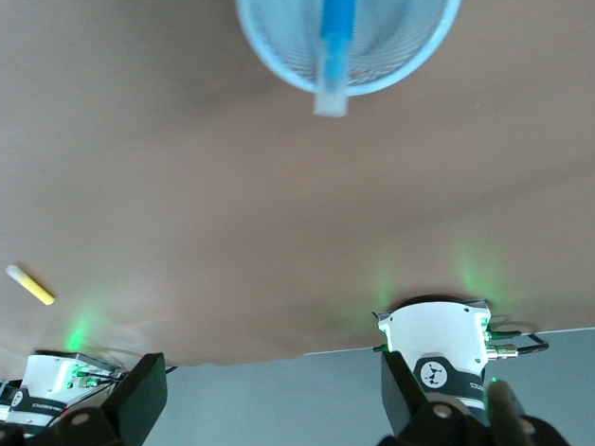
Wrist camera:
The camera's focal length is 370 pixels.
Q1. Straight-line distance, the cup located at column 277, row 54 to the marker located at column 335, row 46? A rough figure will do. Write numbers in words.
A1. three centimetres

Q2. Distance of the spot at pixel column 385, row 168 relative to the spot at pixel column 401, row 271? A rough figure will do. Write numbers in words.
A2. twenty-two centimetres

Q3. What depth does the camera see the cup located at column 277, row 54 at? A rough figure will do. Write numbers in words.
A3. eighteen centimetres

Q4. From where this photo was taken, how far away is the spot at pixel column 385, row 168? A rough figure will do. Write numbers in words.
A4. thirty-six centimetres

